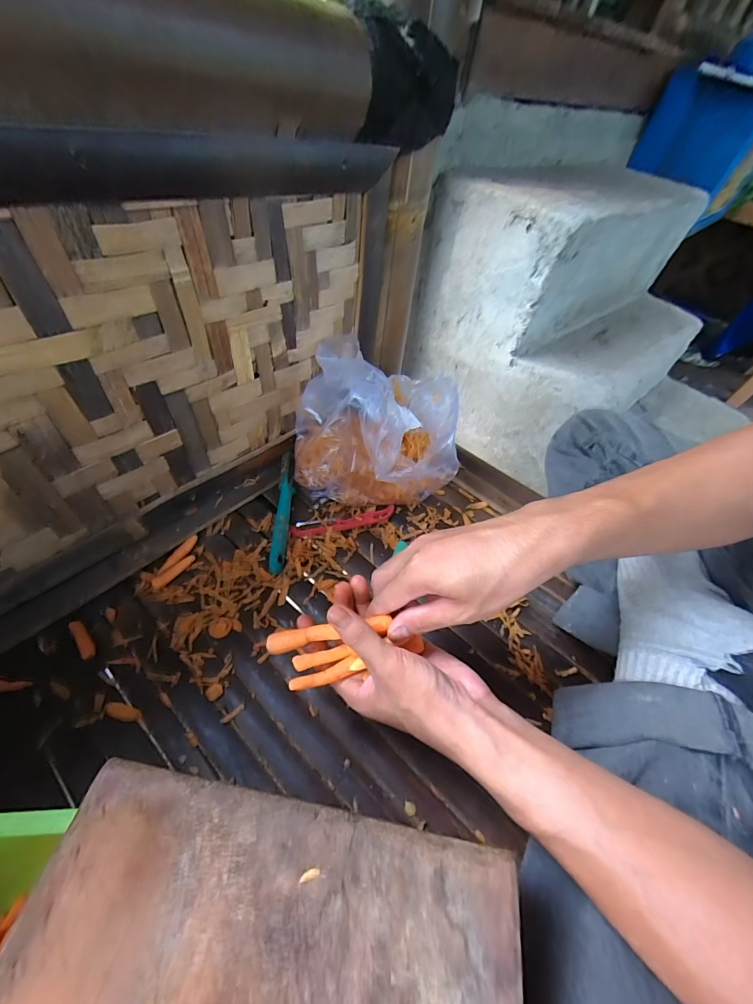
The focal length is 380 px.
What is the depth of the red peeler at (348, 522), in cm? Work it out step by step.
Endpoints: (290, 534), (394, 512)
True size: about 13.3 cm
Apparent size = sqrt((394 - 290)^2 + (534 - 512)^2) = 106 px
Depth = focal length * true size / apparent size = 380 * 13.3 / 106 = 47.7 cm
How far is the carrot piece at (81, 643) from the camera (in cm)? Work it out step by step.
Endpoints: (74, 621), (91, 659)
True size: about 4.1 cm
Apparent size = sqrt((91 - 74)^2 + (659 - 621)^2) = 42 px
Depth = focal length * true size / apparent size = 380 * 4.1 / 42 = 37.1 cm
